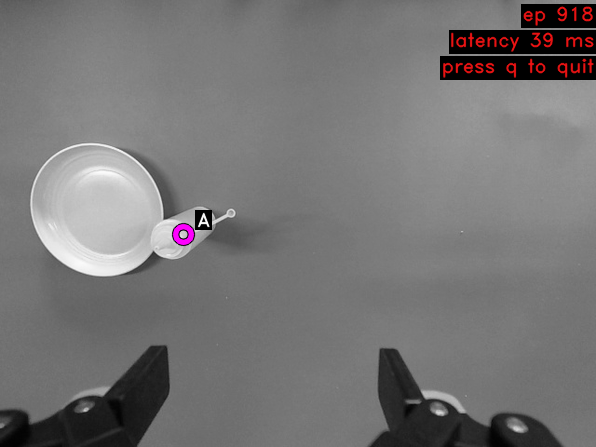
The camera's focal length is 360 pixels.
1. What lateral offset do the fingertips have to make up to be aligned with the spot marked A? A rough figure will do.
left: 12 cm
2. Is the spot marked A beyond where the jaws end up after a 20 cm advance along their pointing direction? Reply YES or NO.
YES
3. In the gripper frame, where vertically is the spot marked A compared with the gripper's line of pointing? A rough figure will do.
up: 2 cm
